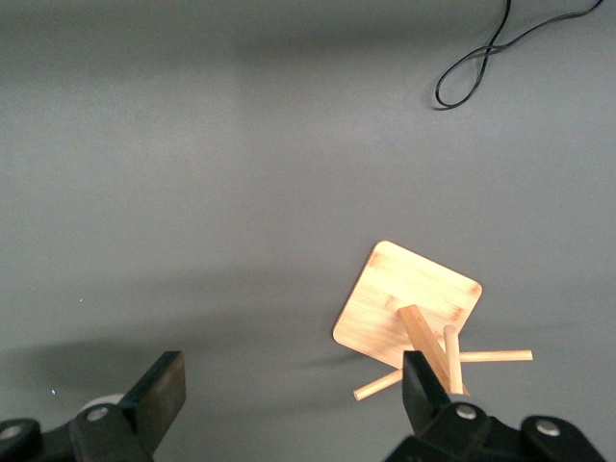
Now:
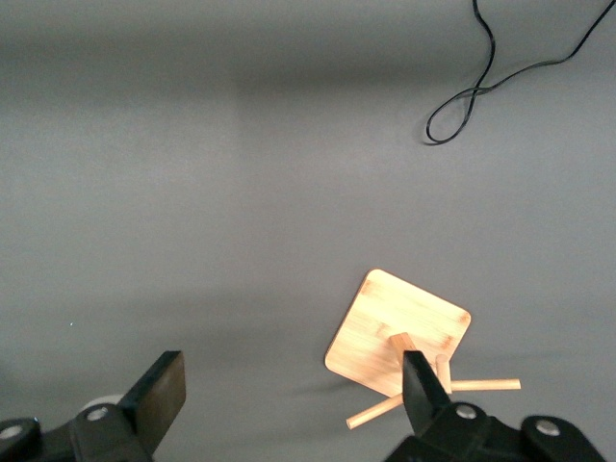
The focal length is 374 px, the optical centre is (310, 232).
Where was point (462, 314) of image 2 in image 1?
[473, 285]
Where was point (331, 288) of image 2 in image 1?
[338, 260]
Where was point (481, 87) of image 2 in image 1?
[495, 45]
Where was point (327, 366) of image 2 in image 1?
[335, 339]
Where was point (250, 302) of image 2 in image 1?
[256, 276]
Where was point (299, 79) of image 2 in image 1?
[301, 43]
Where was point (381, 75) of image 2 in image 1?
[388, 36]
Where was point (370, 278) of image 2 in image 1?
[377, 250]
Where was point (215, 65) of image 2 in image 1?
[212, 31]
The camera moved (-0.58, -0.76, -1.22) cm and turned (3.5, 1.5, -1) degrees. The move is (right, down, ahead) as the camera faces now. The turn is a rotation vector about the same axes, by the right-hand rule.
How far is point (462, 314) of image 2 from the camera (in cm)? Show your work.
Match in image 1: (473, 285)
Lens distortion: small
With the camera's turn undone = (473, 285) rotated by (-3.5, -1.5, 1) degrees = (462, 311)
Disparity in y = 311 − 314 = -3 px, too small to triangulate
Depth ≈ 52.1 cm
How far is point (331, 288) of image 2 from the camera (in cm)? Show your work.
Match in image 1: (338, 260)
Lens distortion: small
With the camera's turn undone = (338, 260) rotated by (-3.5, -1.5, 1) degrees = (328, 283)
Disparity in y = 283 − 288 = -5 px, too small to triangulate
Depth ≈ 53.0 cm
